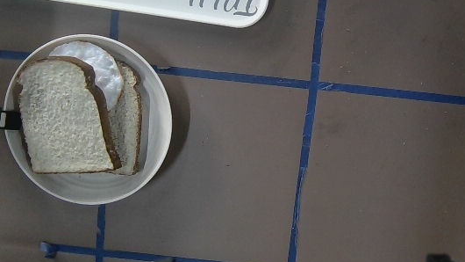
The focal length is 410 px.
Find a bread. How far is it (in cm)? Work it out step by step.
Position in the image: (62, 106)
Edges: (49, 58), (77, 172)
Apparent size = sqrt((77 - 49)**2 + (172 - 58)**2) = 117 px
Actual size ~ 13.1 cm
Distance = focal length * actual size / apparent size = 410 * 13.1 / 117 = 45.9 cm
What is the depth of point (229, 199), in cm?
50.6
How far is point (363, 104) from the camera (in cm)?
49.0
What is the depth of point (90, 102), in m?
0.450
